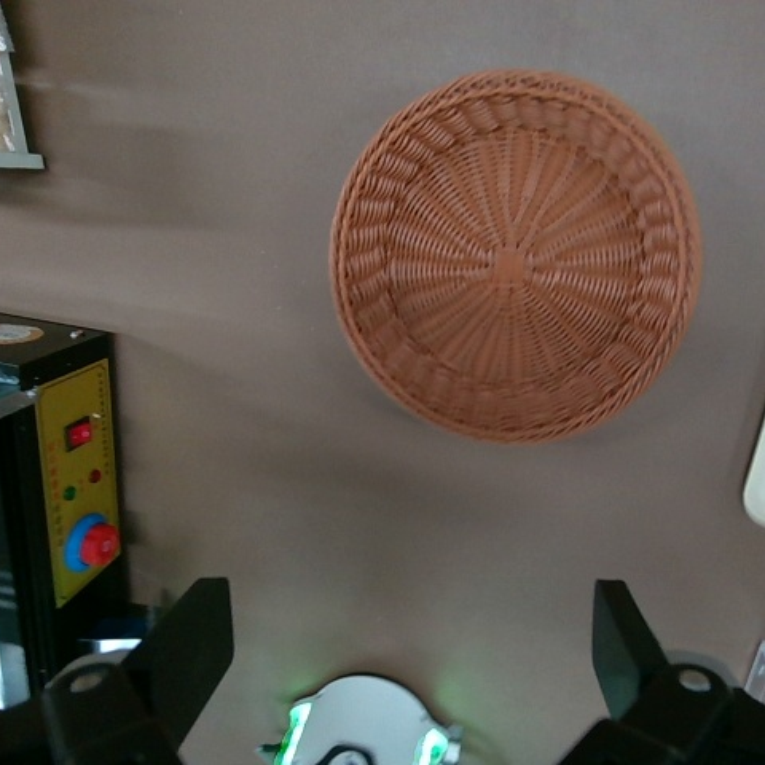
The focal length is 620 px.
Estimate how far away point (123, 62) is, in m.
0.527
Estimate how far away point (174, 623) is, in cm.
12.4
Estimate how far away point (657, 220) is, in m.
0.481
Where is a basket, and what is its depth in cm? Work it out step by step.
Pixel: (517, 227)
Edges: (516, 70), (516, 440)
Size in the image = 440 - 70 = 370 px
Actual size ~ 28.9 cm
Distance = focal length * actual size / size in the image = 620 * 28.9 / 370 = 48.4 cm
